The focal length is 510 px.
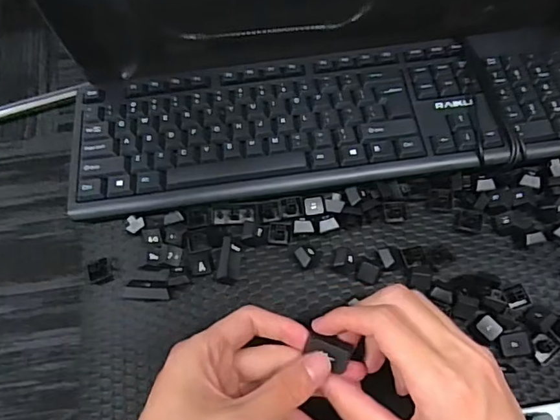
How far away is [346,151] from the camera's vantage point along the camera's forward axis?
0.413 m

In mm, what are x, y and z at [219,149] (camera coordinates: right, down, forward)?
(-50, -50, 421)

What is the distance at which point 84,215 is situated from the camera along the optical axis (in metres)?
0.408

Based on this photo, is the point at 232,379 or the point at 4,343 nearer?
the point at 232,379

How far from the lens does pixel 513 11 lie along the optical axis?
1014 millimetres

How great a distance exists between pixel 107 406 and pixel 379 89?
13.11 inches

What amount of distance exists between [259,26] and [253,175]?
0.759 m

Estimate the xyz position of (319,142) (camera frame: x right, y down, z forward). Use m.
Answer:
(0.033, -0.056, 0.419)

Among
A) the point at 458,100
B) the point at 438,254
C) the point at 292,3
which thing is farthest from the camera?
the point at 292,3

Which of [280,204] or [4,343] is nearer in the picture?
[280,204]

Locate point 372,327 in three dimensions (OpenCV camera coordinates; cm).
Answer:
(4.8, 6.1, 26.1)

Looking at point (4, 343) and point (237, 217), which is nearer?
point (237, 217)

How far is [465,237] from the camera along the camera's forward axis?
40.4 centimetres

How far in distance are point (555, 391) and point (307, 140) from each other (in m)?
0.262

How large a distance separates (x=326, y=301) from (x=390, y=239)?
0.072m

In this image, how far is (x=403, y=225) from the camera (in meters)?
0.410

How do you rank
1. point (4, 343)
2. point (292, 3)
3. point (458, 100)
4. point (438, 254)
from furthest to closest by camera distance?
point (292, 3) → point (4, 343) → point (458, 100) → point (438, 254)

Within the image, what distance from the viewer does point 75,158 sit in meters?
0.425

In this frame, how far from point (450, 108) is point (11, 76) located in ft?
3.120

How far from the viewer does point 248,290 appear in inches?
15.43

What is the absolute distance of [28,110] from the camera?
1.014m

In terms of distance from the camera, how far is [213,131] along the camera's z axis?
1.407 ft

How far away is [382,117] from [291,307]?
175 mm
